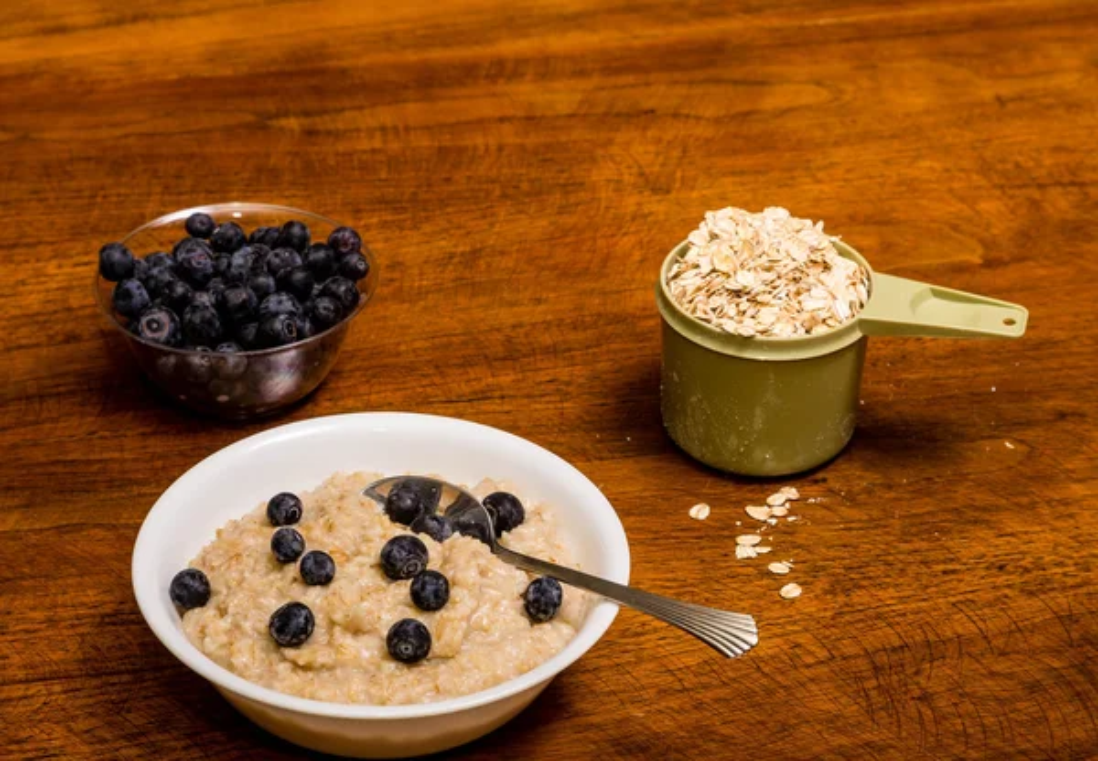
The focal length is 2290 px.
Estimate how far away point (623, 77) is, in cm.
116.6
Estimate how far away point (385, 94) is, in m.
1.144
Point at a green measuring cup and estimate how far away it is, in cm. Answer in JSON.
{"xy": [798, 374], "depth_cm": 84.6}
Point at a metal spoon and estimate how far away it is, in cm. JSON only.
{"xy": [659, 608], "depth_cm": 74.4}
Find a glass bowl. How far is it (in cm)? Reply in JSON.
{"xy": [238, 368], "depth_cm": 87.6}
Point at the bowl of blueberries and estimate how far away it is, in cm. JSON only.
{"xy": [235, 302], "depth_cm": 87.2}
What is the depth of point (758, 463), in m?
0.869
